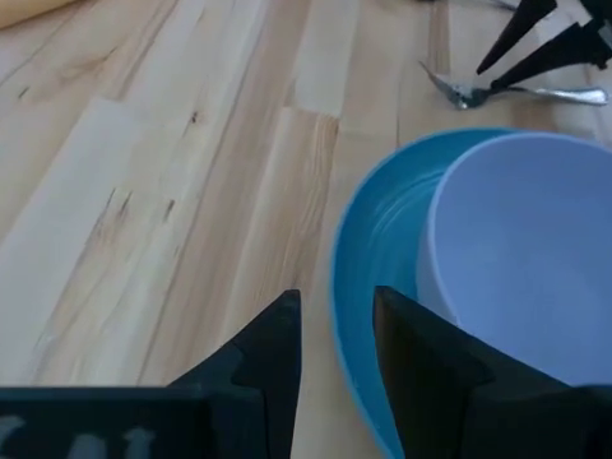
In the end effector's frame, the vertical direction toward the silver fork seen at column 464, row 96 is up.
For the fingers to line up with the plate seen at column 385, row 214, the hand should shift 43 mm right.
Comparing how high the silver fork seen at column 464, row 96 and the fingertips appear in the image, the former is higher.
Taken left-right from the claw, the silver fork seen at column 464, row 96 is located 127 mm right.
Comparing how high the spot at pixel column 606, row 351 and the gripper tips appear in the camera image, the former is lower.
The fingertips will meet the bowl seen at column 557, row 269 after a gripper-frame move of 140 mm right, 44 mm down and 119 mm forward.
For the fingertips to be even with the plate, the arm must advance 143 mm.
